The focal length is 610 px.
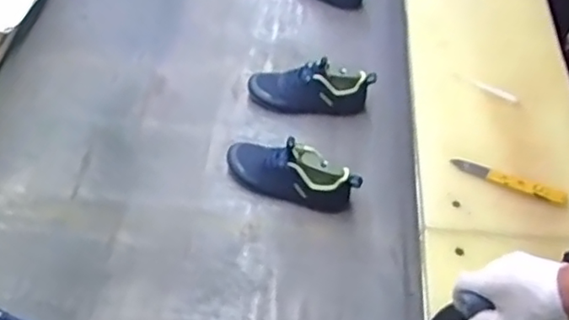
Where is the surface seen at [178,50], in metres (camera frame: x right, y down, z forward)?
(-0.210, -0.216, 1.204)

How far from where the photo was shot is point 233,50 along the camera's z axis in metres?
1.243

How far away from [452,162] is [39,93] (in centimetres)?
76.9

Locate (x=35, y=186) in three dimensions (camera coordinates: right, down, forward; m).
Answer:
(-0.413, 0.044, 1.005)

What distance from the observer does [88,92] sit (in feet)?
3.758

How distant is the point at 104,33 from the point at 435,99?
0.685 m

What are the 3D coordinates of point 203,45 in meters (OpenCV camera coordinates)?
(-0.163, -0.231, 1.229)

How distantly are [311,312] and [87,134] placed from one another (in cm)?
51.0

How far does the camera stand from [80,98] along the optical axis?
1.143m

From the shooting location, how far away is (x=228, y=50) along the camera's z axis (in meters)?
1.240

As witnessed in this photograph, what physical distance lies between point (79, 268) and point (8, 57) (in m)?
0.525

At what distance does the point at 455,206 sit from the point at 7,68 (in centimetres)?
87.7

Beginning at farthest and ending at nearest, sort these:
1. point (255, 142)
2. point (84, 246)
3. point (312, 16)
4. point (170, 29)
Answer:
point (312, 16), point (170, 29), point (255, 142), point (84, 246)

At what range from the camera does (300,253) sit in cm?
92.7

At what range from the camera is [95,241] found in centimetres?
92.4

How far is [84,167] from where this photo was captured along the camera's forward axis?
3.350 ft

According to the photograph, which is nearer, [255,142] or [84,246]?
[84,246]

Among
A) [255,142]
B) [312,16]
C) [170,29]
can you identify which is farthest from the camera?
[312,16]

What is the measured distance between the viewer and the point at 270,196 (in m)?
0.993

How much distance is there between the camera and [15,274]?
88.9 cm

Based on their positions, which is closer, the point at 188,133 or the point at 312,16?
the point at 188,133

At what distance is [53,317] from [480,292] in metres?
0.575
